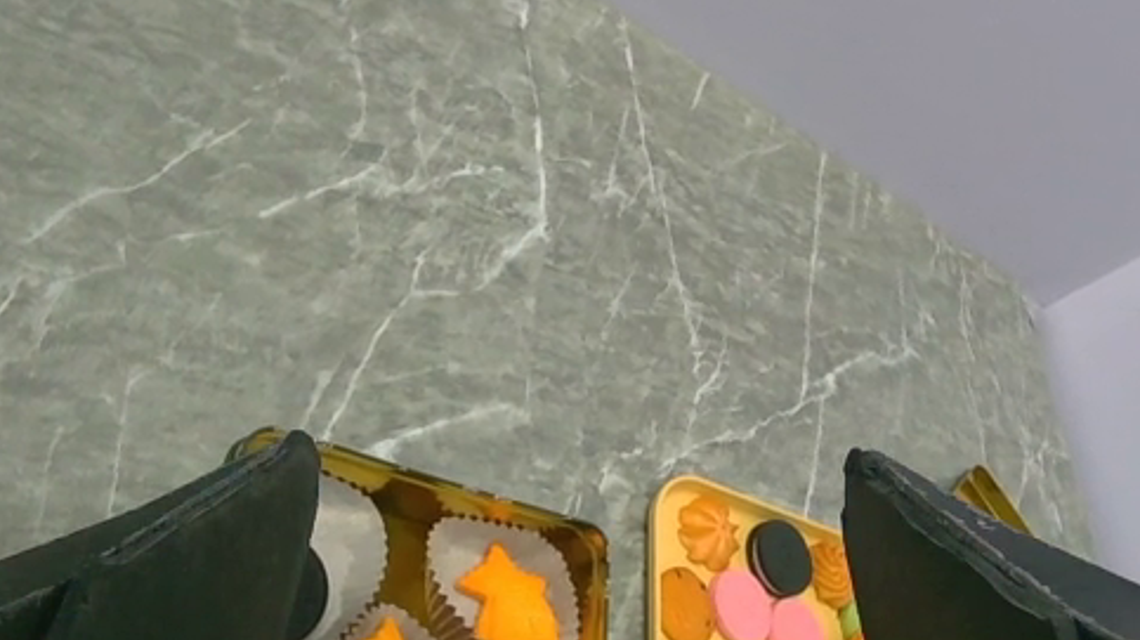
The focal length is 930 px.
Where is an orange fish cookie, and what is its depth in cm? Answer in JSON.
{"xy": [518, 627], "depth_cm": 41.1}
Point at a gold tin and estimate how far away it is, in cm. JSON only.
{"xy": [409, 497], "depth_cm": 40.5}
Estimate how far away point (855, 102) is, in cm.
82.7
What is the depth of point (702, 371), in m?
0.605
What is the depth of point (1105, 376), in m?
0.981
